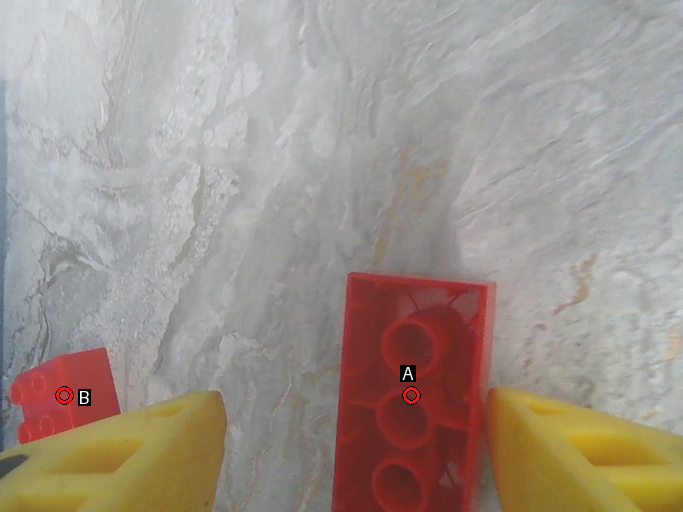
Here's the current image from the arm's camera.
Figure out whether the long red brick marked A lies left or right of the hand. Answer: Right.
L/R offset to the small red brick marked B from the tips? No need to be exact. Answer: Left by 107 millimeters.
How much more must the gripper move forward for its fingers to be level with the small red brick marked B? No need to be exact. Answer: 47 millimeters.
